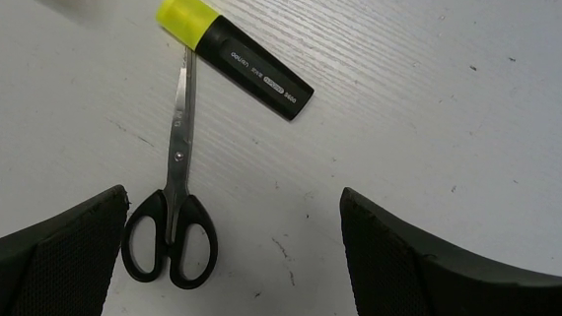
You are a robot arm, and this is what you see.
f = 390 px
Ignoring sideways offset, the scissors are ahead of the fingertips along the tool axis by 5.0 cm.
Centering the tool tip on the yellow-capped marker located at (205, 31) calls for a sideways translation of 2.0 cm left.
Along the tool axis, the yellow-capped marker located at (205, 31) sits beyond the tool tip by 11.8 cm.
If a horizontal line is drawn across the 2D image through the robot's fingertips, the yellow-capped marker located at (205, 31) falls above it.
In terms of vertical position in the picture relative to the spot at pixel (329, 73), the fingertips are further down.
